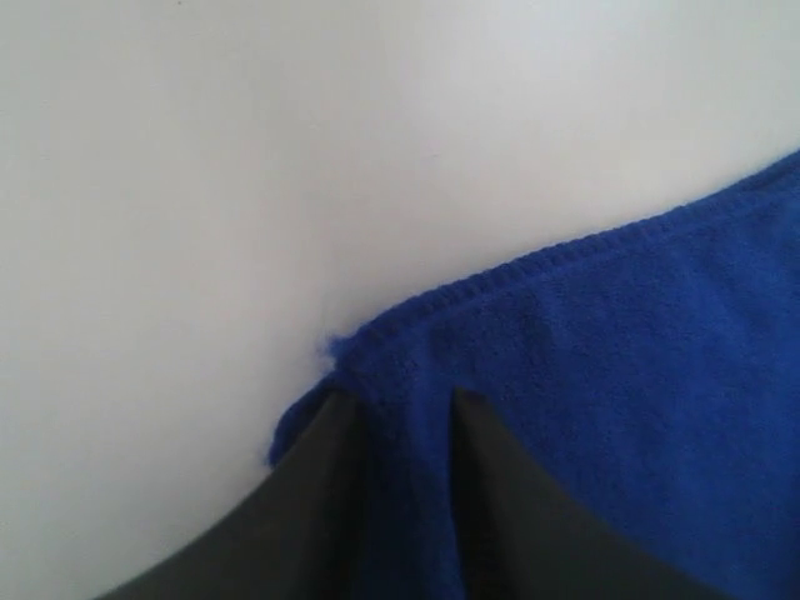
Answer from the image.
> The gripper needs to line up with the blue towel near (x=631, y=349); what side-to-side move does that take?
right 5.8 centimetres
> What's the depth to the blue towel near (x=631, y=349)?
15.7 centimetres
